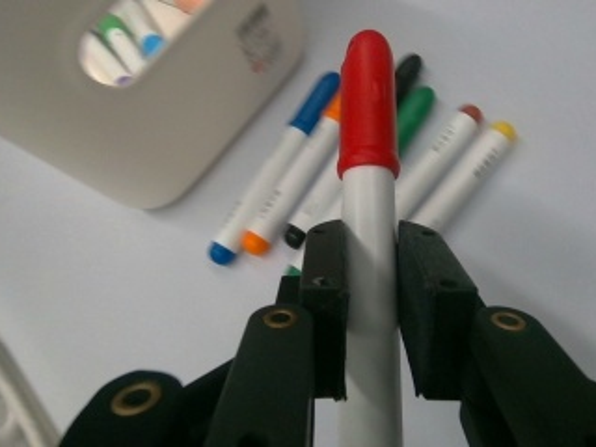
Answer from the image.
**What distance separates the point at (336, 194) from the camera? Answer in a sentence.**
The point at (336, 194) is at a depth of 21.9 cm.

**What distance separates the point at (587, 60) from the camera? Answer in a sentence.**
The point at (587, 60) is at a depth of 21.6 cm.

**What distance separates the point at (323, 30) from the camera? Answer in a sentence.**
The point at (323, 30) is at a depth of 28.6 cm.

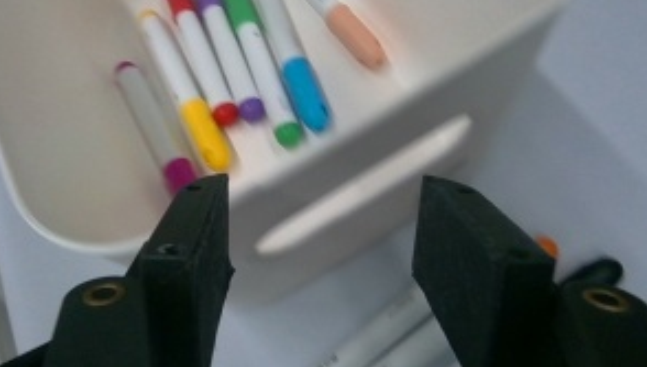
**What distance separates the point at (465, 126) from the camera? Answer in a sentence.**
The point at (465, 126) is at a depth of 17.1 cm.

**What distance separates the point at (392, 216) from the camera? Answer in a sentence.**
The point at (392, 216) is at a depth of 22.5 cm.

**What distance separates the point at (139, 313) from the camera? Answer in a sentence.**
The point at (139, 313) is at a depth of 6.2 cm.

